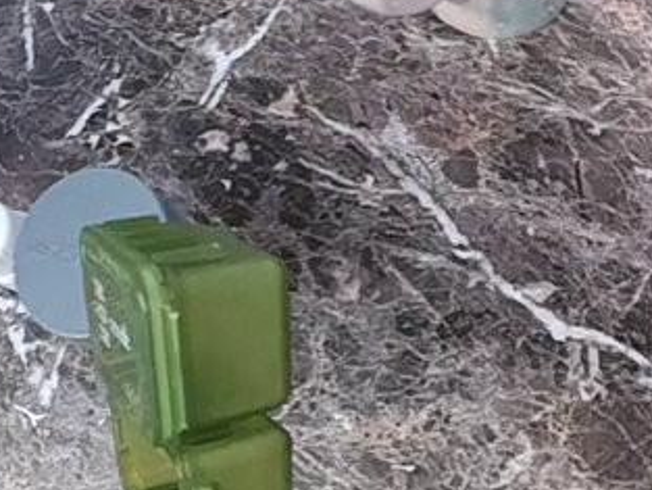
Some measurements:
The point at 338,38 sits 32.0 centimetres from the camera.
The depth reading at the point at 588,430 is 25.3 centimetres.
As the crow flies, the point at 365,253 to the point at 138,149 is 12.0 centimetres.
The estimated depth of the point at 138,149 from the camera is 32.5 centimetres.
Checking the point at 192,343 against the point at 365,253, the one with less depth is the point at 192,343.
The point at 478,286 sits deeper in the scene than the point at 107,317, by 16.3 centimetres.
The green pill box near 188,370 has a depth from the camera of 9.9 centimetres.
